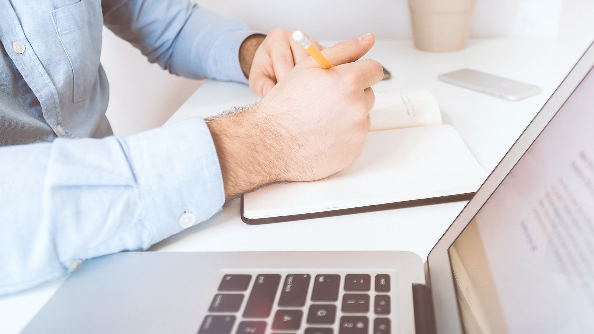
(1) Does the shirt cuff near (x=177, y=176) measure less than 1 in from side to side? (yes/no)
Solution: No.
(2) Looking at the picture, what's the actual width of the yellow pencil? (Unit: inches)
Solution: 0.3 in.
